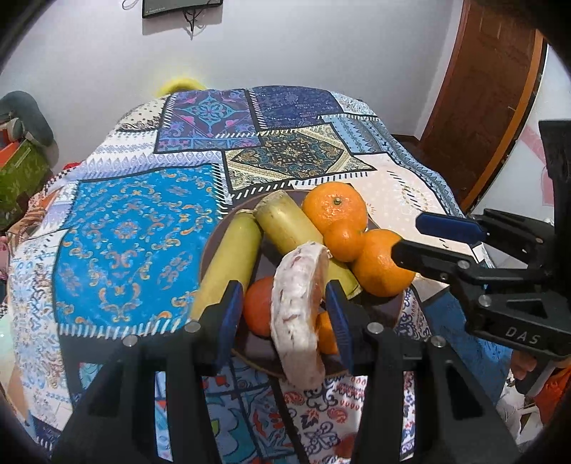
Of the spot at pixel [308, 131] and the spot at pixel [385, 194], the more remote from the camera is the spot at pixel [308, 131].
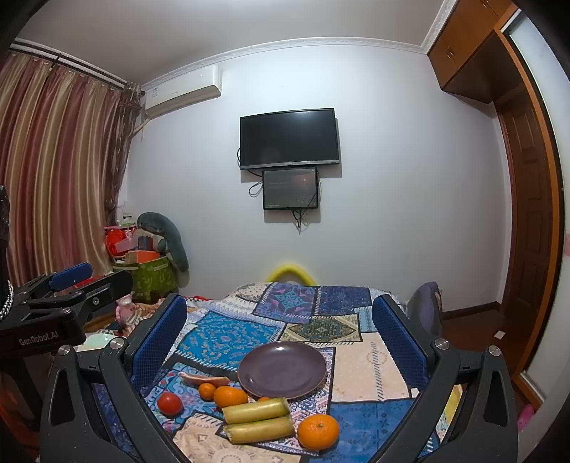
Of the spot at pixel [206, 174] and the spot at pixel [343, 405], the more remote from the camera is the spot at pixel [206, 174].
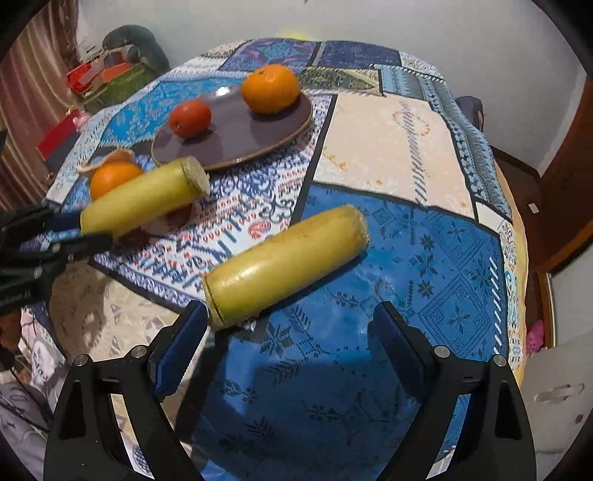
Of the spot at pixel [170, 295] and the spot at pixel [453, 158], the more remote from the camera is the spot at pixel [453, 158].
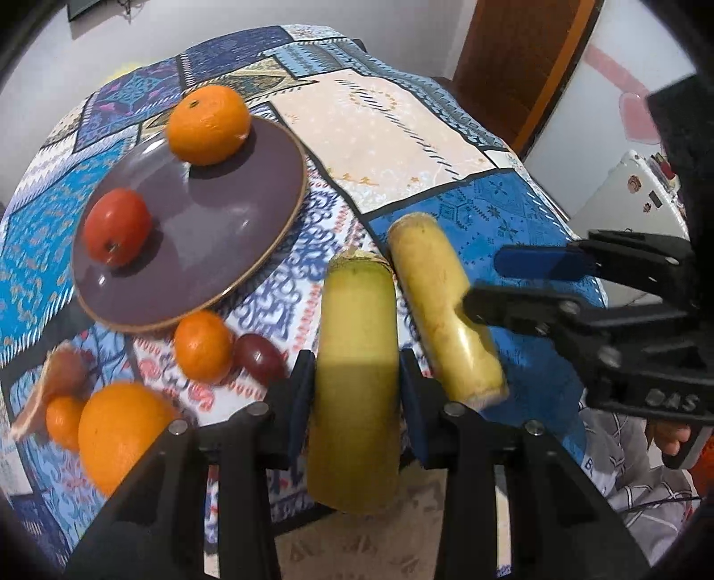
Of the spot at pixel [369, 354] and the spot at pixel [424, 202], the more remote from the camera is the spot at pixel [424, 202].
